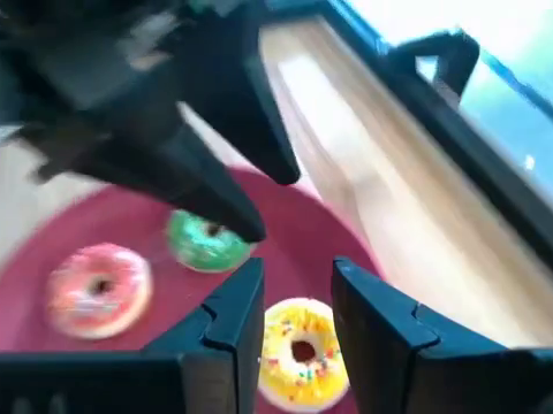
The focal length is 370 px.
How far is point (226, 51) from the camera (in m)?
0.144
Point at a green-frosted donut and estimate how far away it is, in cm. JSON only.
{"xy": [209, 248], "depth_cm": 19.1}
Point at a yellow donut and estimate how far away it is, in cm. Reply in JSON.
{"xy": [303, 385], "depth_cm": 15.5}
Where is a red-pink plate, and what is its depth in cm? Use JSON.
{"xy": [119, 217], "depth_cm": 20.9}
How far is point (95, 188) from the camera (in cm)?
24.4
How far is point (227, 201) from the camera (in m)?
0.129
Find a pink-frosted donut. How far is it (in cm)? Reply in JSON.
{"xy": [99, 289], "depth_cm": 18.7}
